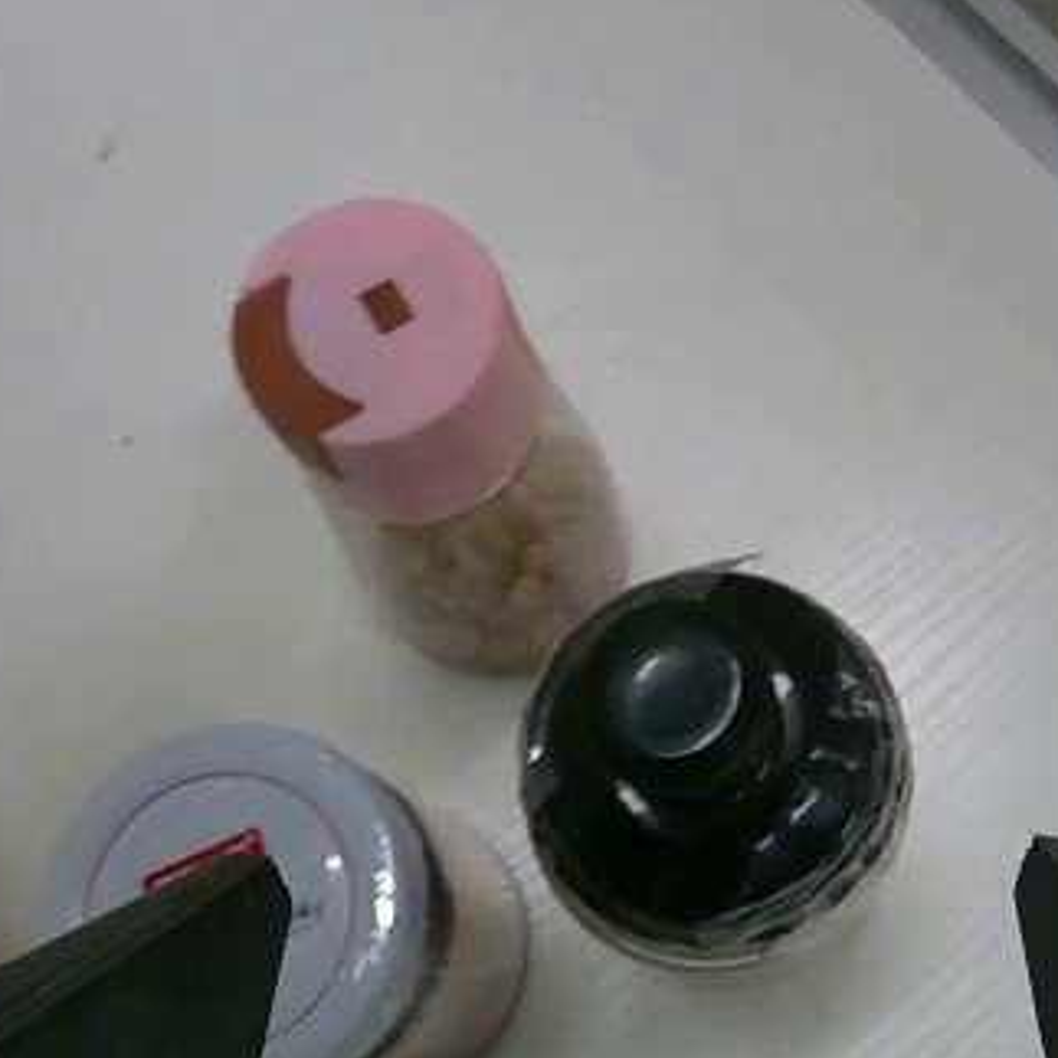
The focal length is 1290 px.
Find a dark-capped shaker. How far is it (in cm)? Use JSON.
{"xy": [715, 771], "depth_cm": 17.5}
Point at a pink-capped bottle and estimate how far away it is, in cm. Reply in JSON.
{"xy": [407, 404], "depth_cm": 20.8}
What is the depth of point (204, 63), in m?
0.360
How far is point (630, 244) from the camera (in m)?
0.335
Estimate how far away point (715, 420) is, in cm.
32.0
